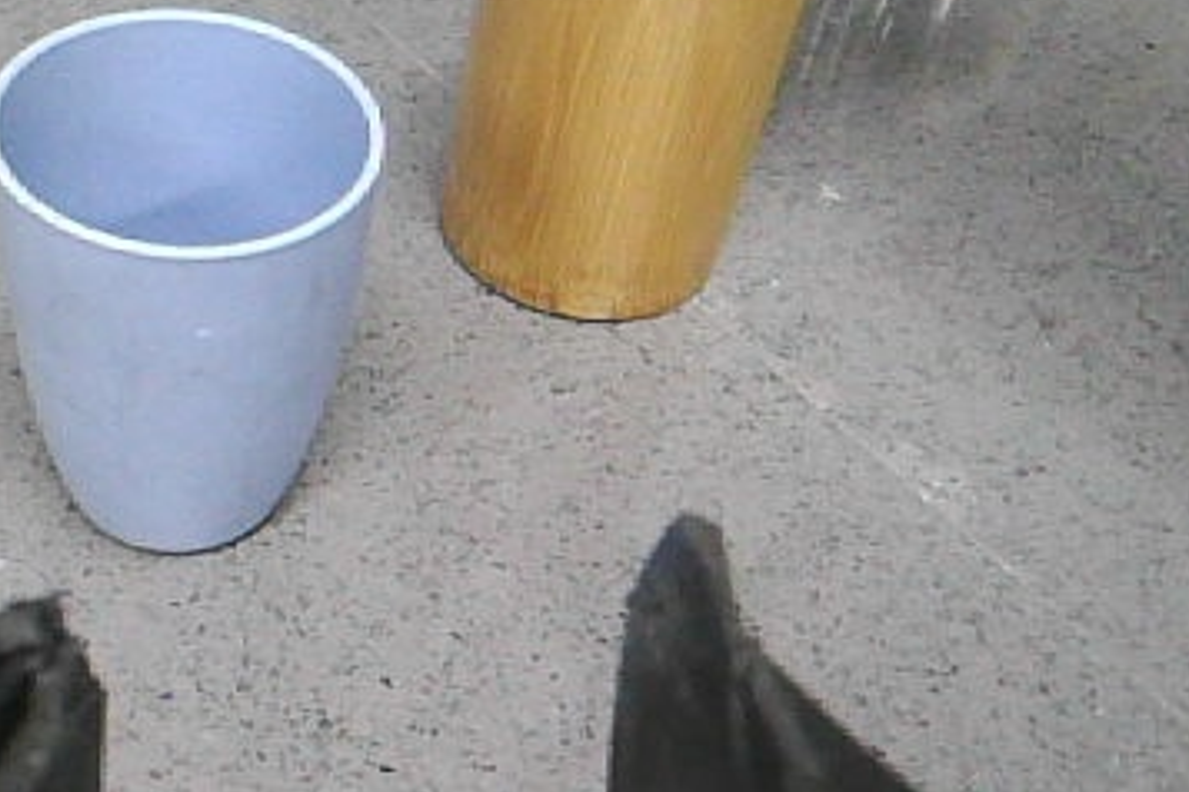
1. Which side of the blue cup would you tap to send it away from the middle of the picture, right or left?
right
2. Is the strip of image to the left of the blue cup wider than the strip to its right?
no
